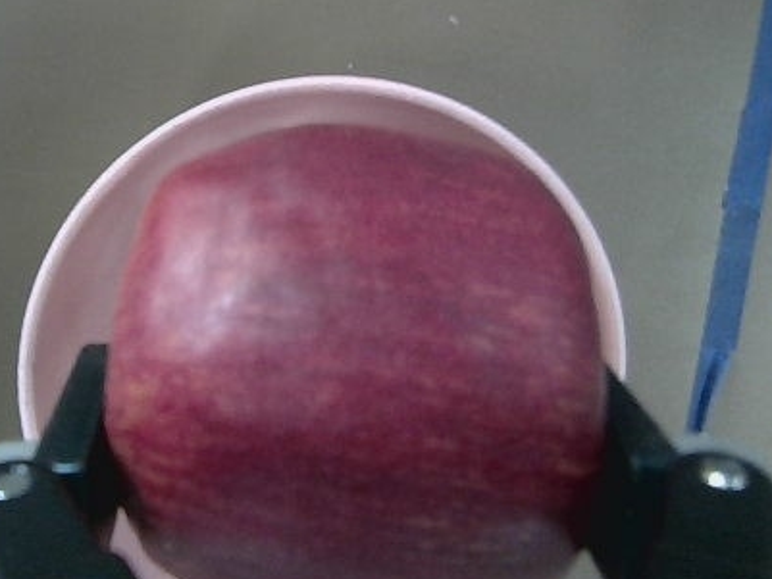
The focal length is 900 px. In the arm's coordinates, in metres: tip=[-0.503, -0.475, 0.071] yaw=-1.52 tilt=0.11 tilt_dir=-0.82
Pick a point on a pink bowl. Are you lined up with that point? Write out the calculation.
Pink bowl: pixel (74, 295)
Spot straight below the gripper: (332, 390)
Gap right in the image ~ -0.048 m
Gap up in the image ~ 0.013 m
Image right, in the arm's axes = (cos(yaw), sin(yaw)) = (cos(-1.52), sin(-1.52)) = (0.051, -0.999)
Image up, in the arm's axes = (-sin(yaw), cos(yaw)) = (0.999, 0.051)
Move = gap right * image right + gap up * image up = -0.048 * (0.051, -0.999) + 0.013 * (0.999, 0.051) = (0.011, 0.049) m
Goal = tip + move = (-0.503, -0.475) + (0.011, 0.049) = (-0.492, -0.426) m
Length of the move = sqrt(0.011**2 + 0.049**2) = 0.050 m
Lined up (within 0.02 m)? 0.050 >= 0.02, so no
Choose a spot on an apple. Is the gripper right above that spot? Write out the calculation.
Apple: pixel (357, 391)
Spot straight below the gripper: (332, 390)
Gap right in the image ~ -0.002 m
Gap up in the image ~ 0.015 m
Image right, in the arm's axes = (cos(yaw), sin(yaw)) = (cos(-1.52), sin(-1.52)) = (0.051, -0.999)
Image up, in the arm's axes = (-sin(yaw), cos(yaw)) = (0.999, 0.051)
Move = gap right * image right + gap up * image up = -0.002 * (0.051, -0.999) + 0.015 * (0.999, 0.051) = (0.015, 0.003) m
Goal = tip + move = (-0.503, -0.475) + (0.015, 0.003) = (-0.488, -0.472) m
Length of the move = sqrt(0.015**2 + 0.003**2) = 0.015 m
Lined up (within 0.02 m)? 0.015 < 0.02, so yes
